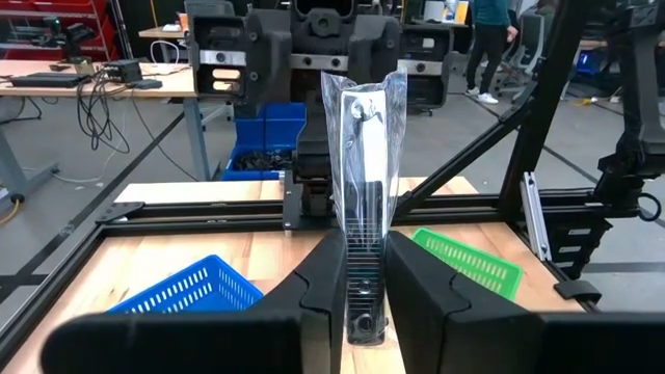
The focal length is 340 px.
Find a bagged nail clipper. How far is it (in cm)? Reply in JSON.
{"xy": [366, 107], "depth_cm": 10.7}
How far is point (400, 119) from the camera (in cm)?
11.2
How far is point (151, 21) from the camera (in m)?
3.604
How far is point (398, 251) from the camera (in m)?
0.087
